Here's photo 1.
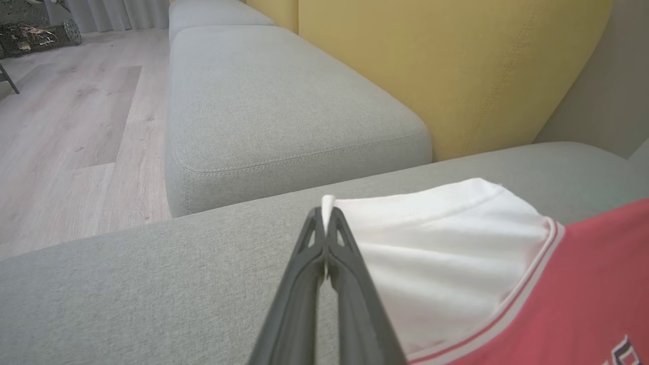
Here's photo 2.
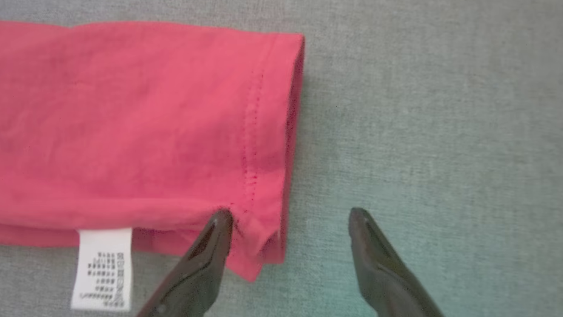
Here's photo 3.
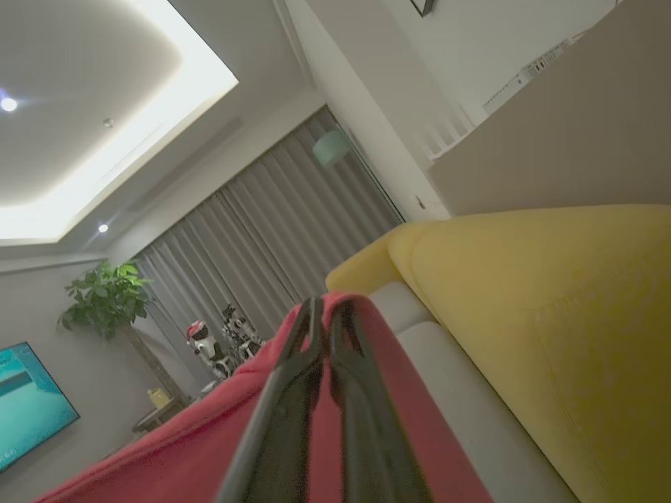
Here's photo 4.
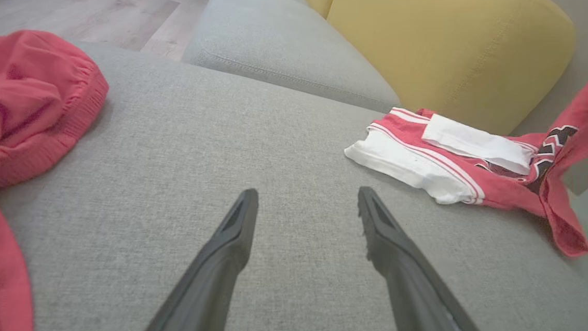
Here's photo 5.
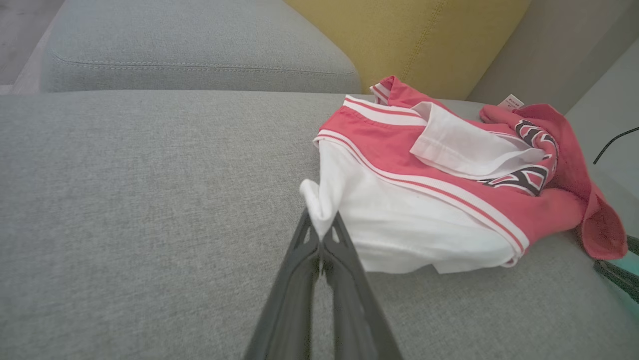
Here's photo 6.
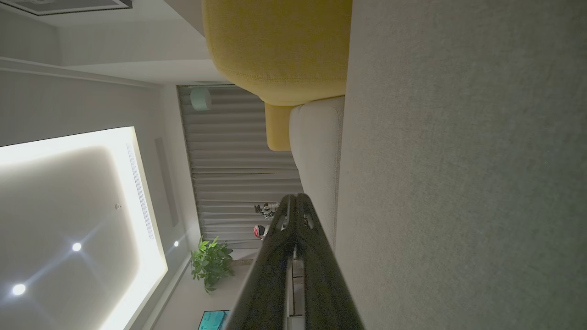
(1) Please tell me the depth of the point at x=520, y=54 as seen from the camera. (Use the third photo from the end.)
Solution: 53.7 cm
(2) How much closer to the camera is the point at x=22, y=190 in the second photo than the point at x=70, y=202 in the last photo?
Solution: 201.2 cm
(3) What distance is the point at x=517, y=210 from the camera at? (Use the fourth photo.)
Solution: 30.3 cm
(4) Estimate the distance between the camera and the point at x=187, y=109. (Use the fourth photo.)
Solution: 25.8 cm
